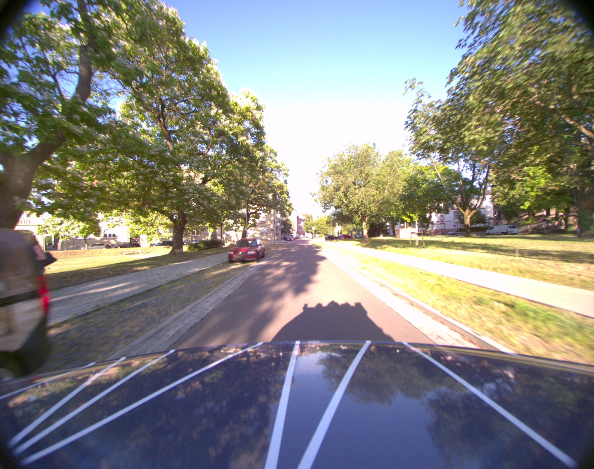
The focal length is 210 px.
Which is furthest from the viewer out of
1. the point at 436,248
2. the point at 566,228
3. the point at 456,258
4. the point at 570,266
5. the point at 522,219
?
the point at 522,219

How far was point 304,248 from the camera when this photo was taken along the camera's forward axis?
25.2m

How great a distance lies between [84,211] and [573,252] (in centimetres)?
2104

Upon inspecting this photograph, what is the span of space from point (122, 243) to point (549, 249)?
6872 centimetres

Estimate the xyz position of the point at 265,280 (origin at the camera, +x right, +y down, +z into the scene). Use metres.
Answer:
(-1.21, 1.64, 7.78)

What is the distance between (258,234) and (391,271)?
5409 cm

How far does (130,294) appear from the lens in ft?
20.1

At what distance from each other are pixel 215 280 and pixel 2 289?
6228 millimetres

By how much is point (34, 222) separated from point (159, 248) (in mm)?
37083

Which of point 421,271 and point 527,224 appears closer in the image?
point 421,271

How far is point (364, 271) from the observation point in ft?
27.3

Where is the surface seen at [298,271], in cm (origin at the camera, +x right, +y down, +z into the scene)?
(3, 154, 930)

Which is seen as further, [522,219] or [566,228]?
[522,219]

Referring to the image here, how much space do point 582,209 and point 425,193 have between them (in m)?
15.0

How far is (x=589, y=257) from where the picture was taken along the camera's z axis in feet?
27.1

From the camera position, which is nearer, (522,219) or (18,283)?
(18,283)

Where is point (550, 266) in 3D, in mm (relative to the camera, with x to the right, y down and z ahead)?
(7977, 951, 6588)

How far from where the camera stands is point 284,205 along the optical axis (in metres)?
32.5

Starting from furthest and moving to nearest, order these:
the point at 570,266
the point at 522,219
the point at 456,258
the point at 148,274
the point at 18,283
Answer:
the point at 522,219 → the point at 456,258 → the point at 148,274 → the point at 570,266 → the point at 18,283

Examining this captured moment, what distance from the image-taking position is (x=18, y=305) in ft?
6.51

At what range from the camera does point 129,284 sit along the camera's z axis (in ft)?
23.9

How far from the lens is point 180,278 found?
322 inches

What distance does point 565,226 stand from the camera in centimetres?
2370
